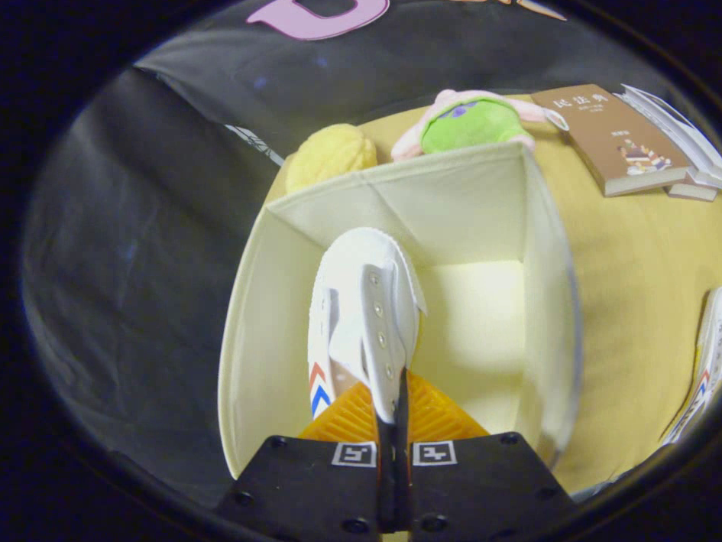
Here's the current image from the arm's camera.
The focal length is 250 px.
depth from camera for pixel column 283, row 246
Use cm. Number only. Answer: 20.8
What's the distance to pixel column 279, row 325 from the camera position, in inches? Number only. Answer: 7.7
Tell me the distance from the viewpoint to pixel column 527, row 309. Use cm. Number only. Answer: 19.4
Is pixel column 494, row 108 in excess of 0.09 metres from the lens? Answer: Yes.
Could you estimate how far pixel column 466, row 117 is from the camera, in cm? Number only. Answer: 20.7
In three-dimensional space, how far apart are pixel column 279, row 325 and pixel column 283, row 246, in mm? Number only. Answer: 75
